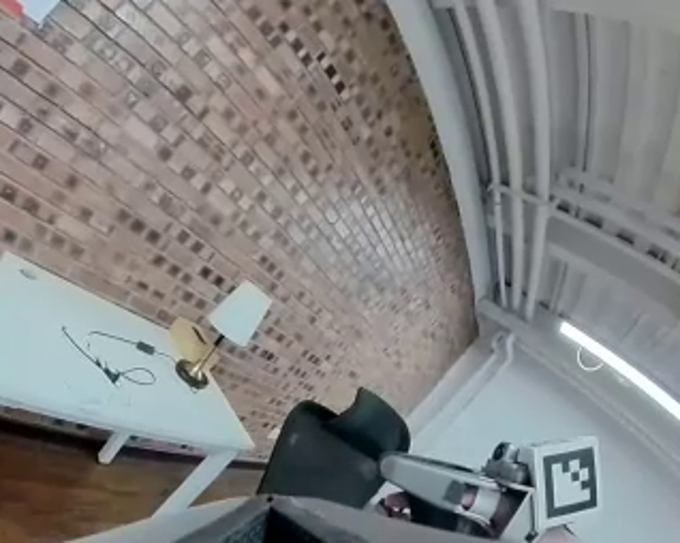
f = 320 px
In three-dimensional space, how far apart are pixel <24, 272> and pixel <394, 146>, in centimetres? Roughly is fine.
roughly 159 centimetres
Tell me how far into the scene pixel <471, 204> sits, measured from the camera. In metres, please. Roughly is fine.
It's roughly 2.33 metres from the lens.
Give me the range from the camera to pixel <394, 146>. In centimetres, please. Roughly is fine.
Around 160 centimetres.
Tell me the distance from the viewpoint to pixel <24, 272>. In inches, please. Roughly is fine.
Pixel <24, 272> sits about 25 inches away.
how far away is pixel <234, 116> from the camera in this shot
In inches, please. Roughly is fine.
That's 41 inches.
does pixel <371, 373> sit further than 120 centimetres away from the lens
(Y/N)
Y.
